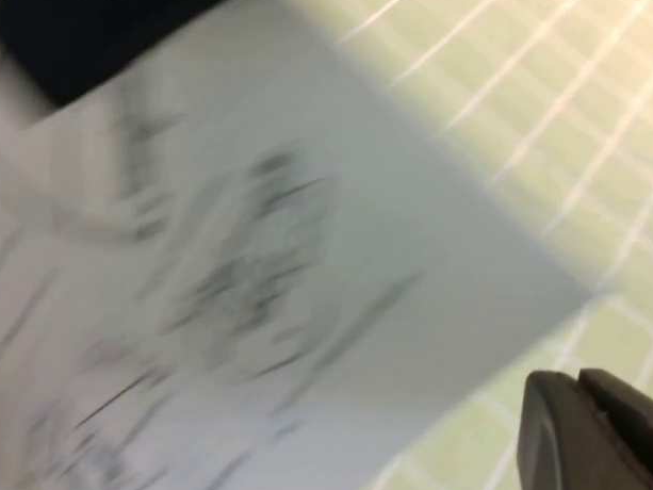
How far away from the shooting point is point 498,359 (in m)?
0.33

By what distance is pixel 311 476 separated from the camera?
0.851 ft

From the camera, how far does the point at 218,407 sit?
0.26 m

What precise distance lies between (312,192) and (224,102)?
7.3 centimetres

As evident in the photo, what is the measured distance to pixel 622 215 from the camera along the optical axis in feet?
1.34

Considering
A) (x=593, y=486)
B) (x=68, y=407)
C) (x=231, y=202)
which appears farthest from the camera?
(x=231, y=202)

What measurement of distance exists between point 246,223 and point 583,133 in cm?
25.3

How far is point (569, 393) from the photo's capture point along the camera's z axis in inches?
3.90

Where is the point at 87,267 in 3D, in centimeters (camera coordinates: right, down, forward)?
(-10.3, 1.0, 27.8)

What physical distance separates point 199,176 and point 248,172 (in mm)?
26

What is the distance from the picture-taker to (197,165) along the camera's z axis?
1.062ft

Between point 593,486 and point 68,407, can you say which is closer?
point 593,486

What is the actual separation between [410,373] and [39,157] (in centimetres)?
20.1

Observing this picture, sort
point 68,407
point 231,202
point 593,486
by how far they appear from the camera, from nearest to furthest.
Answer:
point 593,486 < point 68,407 < point 231,202

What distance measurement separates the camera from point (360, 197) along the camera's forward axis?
35.7 cm

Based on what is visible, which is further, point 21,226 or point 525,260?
point 525,260

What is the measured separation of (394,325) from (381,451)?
0.06 metres

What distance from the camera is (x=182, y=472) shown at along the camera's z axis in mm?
244

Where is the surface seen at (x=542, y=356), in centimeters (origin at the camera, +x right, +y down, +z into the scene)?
(11.2, 5.8, 33.6)

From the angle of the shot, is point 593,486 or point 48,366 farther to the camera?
point 48,366

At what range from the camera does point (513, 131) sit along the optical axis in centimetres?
42.1

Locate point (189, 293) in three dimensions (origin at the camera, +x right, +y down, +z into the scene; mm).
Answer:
(-61, 22, 285)

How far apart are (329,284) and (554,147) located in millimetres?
204
